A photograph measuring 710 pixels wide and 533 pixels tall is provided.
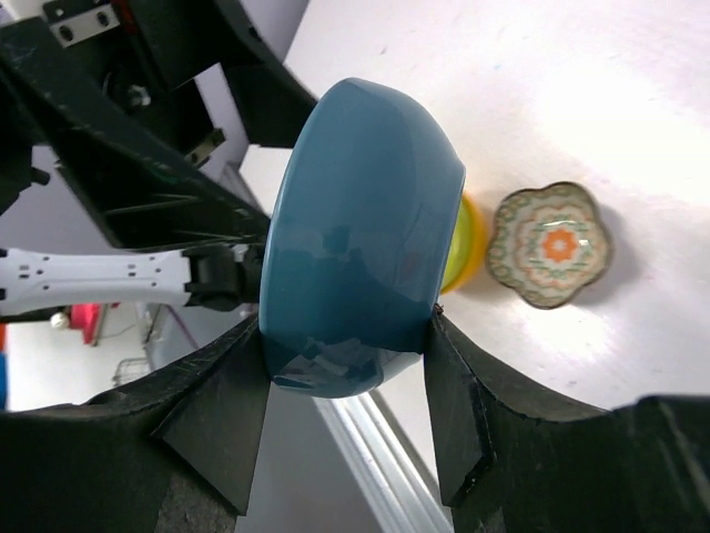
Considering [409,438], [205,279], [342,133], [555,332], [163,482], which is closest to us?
[163,482]

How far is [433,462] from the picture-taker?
0.451 meters

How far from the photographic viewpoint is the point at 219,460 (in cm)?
9.3

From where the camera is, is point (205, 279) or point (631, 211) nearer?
point (631, 211)

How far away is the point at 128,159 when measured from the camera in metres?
0.180

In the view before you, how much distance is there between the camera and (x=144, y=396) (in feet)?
0.249

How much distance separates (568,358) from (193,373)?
341 millimetres

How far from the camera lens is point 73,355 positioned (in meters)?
2.071

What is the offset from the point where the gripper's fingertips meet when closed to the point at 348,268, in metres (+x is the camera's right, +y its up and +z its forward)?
(0.002, 0.018, -0.037)

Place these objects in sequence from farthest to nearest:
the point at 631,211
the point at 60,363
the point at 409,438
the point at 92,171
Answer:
the point at 60,363 → the point at 409,438 → the point at 631,211 → the point at 92,171

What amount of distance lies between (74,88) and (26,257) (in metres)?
0.411

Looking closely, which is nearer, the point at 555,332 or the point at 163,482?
the point at 163,482

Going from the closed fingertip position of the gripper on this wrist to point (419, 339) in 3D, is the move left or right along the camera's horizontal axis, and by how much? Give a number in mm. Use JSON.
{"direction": "right", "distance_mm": 22}

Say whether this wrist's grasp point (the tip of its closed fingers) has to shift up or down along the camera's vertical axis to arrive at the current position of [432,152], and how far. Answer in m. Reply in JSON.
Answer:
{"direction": "up", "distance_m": 0.051}

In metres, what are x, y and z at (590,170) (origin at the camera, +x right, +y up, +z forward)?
(0.185, 0.077, 0.354)

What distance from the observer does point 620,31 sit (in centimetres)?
34.3

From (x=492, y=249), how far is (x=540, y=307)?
0.214 feet

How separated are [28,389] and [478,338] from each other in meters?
2.307

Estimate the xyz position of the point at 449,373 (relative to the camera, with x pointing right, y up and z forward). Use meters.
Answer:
(0.019, -0.025, 0.098)

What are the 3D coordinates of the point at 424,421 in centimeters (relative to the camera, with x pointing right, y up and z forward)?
(6.4, -16.6, 46.1)

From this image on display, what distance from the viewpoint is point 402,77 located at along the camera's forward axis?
51.6cm

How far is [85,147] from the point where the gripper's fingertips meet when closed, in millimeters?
132

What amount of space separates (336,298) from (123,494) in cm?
6.3

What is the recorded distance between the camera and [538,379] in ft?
1.230

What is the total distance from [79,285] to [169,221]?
1.223 feet

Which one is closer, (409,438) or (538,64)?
(538,64)

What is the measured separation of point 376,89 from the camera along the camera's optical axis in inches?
5.32
